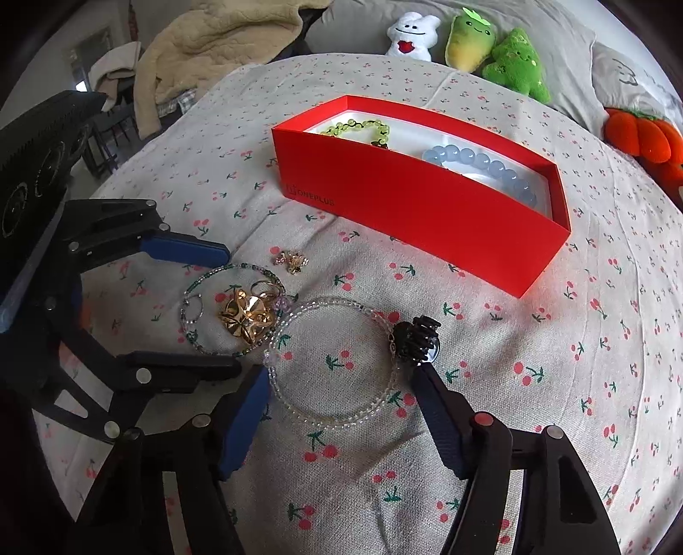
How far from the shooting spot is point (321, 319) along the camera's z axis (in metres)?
0.130

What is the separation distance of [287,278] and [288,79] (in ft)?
1.581

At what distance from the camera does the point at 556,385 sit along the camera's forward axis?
3.81 inches

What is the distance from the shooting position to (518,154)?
0.448 ft

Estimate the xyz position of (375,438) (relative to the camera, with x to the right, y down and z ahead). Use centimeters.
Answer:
(1.3, 5.7, 9.7)

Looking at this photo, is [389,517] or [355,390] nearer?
[389,517]

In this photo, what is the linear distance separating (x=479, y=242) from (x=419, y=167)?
49 millimetres

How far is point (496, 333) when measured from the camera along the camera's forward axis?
117 millimetres

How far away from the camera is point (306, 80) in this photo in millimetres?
348

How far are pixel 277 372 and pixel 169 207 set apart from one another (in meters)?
0.184

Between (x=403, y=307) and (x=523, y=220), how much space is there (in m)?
0.074

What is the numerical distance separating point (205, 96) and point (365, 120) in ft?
2.000

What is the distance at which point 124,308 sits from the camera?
132 millimetres

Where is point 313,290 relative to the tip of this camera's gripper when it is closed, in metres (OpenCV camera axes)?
(-0.017, -0.042, 0.010)

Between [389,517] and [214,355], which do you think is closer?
[389,517]

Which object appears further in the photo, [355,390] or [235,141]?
[235,141]

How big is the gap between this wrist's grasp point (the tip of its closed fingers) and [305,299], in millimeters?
43

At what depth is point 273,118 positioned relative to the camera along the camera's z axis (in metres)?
0.269

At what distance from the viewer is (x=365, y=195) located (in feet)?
0.466

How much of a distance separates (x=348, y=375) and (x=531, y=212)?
11.2cm

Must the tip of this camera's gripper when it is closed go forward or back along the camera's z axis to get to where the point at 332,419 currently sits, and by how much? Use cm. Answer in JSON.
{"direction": "back", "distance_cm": 2.7}

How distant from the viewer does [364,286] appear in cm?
13.7

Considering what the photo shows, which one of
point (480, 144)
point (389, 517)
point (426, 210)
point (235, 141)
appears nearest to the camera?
point (389, 517)

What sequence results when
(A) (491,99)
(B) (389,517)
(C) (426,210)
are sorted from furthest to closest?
(A) (491,99) > (C) (426,210) > (B) (389,517)

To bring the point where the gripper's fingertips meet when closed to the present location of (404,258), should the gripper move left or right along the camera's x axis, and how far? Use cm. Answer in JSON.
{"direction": "right", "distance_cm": 3.4}

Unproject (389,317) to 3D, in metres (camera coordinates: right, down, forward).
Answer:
(0.023, 0.009, 0.128)

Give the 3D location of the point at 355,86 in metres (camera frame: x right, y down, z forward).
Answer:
(0.020, -0.336, 0.312)
